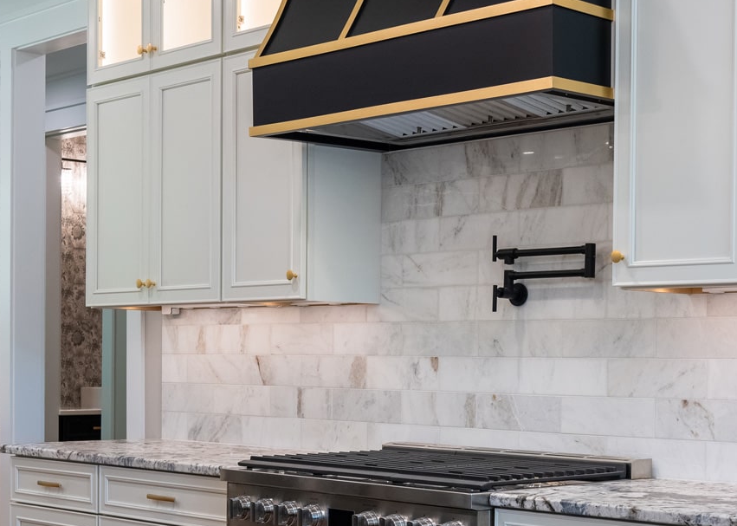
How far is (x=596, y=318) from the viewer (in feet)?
11.6

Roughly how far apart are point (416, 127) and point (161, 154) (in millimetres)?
1158

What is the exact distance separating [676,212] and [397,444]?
1417 mm

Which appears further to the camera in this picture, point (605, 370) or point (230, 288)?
point (230, 288)

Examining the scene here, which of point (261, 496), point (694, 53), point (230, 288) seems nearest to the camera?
point (694, 53)

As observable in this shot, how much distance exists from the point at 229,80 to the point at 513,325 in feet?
4.22

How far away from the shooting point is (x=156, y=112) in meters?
4.52

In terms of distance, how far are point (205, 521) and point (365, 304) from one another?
88cm

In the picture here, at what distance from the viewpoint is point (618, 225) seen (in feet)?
10.2

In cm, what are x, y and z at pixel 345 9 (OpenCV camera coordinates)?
(-7, -73, 364)

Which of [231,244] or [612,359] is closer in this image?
[612,359]

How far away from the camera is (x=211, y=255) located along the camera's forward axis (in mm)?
4286

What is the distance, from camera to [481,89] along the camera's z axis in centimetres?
315

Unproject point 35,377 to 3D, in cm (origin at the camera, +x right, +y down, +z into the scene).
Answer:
(-150, 52, 576)

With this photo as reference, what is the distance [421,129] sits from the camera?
12.4 feet

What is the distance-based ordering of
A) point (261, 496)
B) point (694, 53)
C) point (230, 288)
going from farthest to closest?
point (230, 288), point (261, 496), point (694, 53)

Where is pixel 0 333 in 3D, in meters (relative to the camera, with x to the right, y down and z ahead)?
(-1.67, 0.32, 5.80)

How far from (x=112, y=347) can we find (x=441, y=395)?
331cm

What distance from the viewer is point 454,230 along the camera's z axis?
13.0 ft

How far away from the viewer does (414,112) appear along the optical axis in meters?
3.38

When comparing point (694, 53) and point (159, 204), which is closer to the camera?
point (694, 53)

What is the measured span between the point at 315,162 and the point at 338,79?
518 millimetres

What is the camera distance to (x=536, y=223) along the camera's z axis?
12.2 feet
